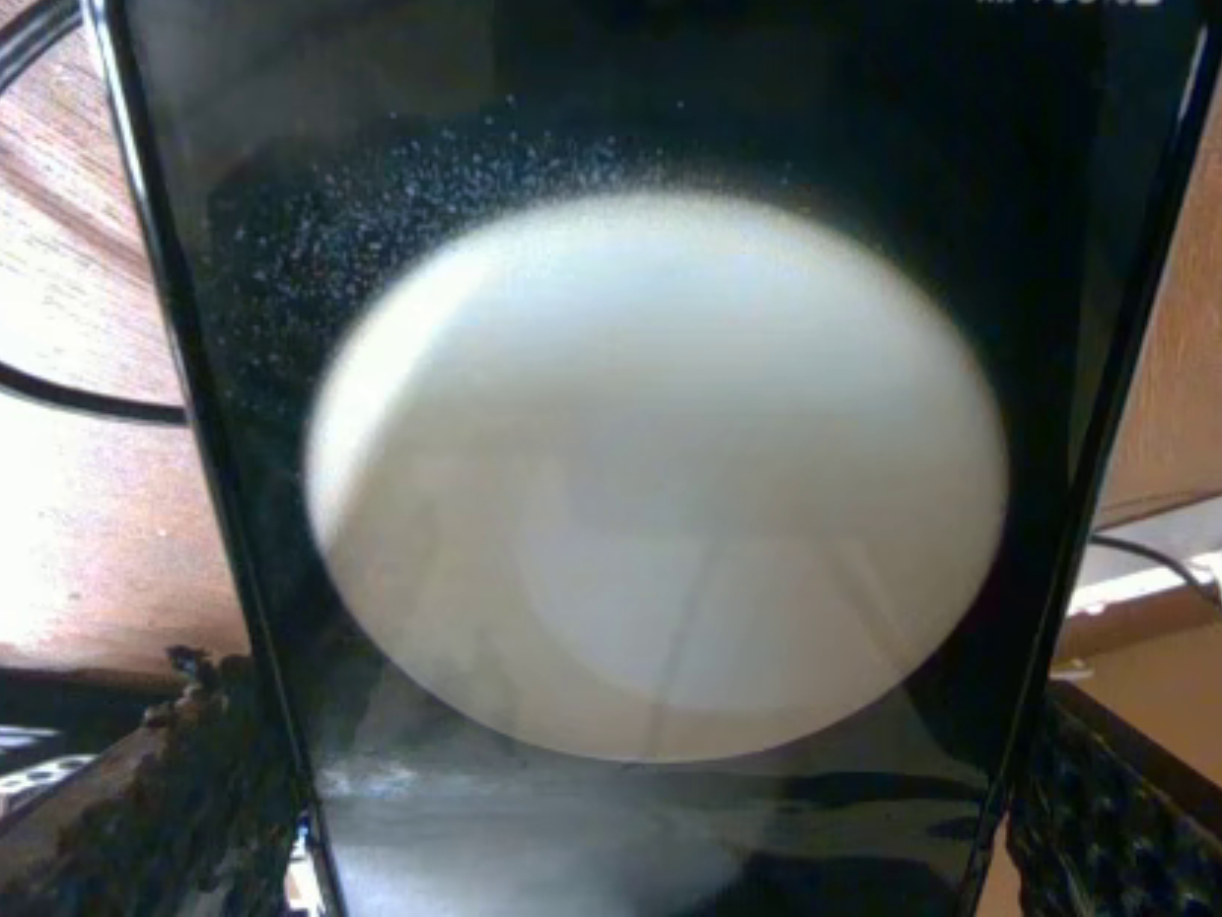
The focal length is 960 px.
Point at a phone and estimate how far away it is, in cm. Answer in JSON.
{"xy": [877, 60], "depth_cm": 5.9}
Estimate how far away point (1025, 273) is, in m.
0.066
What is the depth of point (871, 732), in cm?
8.7
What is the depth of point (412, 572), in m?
0.078
